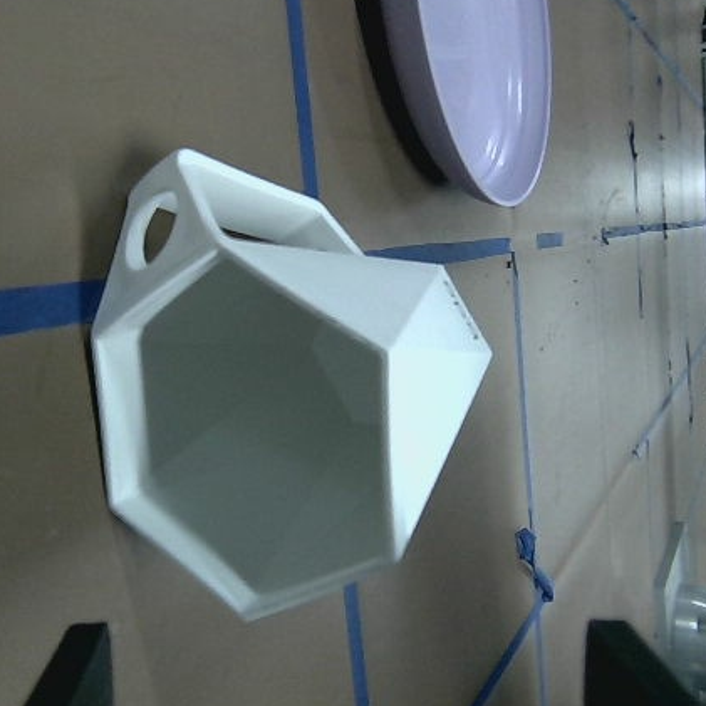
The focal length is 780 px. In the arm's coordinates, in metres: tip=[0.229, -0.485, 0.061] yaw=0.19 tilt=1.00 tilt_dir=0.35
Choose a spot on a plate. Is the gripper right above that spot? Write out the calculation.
Plate: at (463, 7)
Going straight down, the gripper lands at: (243, 611)
Error right in the picture ≈ 0.235 m
Error up in the picture ≈ 0.241 m
Picture right, in the arm's axes = (cos(yaw), sin(yaw)) = (cos(0.19), sin(0.19)) = (0.982, 0.189)
Picture up, in the arm's axes = (-sin(yaw), cos(yaw)) = (-0.189, 0.982)
Move = error right × picture right + error up × picture up = 0.235 × (0.982, 0.189) + 0.241 × (-0.189, 0.982) = (0.185, 0.281) m
New position = tip + move = (0.229, -0.485) + (0.185, 0.281) = (0.414, -0.204) m
Length of the move = √(0.185² + 0.281²) = 0.336 m
Lined up (within 0.02 m)? 0.336 ≥ 0.02, so no
